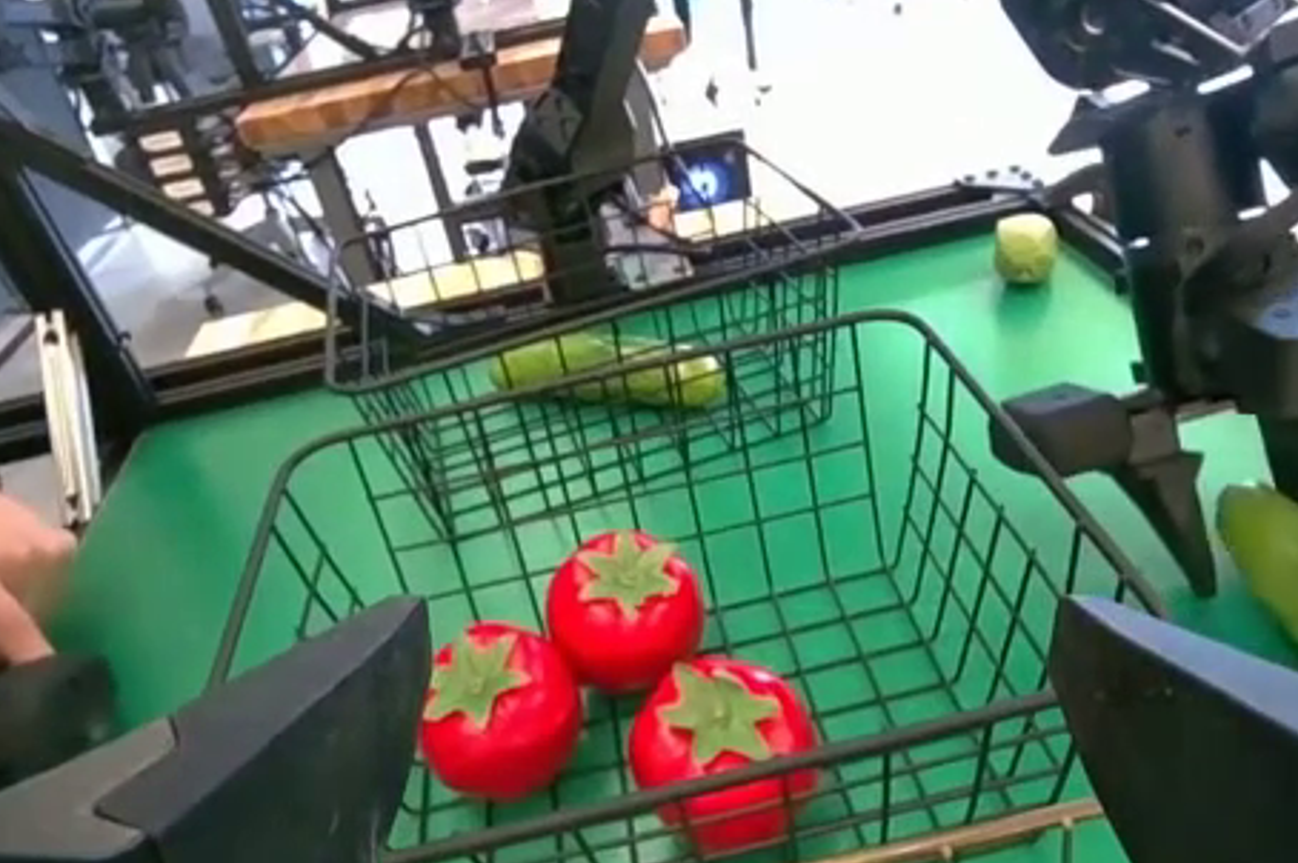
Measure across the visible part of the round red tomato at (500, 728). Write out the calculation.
True size ~ 6.4 cm
Edge pixels: (488, 795), (519, 630)
Apparent size = sqrt((519 - 488)**2 + (795 - 630)**2) = 168 px
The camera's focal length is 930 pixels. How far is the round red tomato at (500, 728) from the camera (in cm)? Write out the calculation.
Distance from the camera = focal length * true size / apparent size = 930 * 6.4 / 168 = 35.4 cm
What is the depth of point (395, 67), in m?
2.241
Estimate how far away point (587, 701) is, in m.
0.420
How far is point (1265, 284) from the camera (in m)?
0.361
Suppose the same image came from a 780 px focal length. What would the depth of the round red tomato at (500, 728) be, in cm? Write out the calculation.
Distance from the camera = focal length * true size / apparent size = 780 * 6.4 / 168 = 29.7 cm
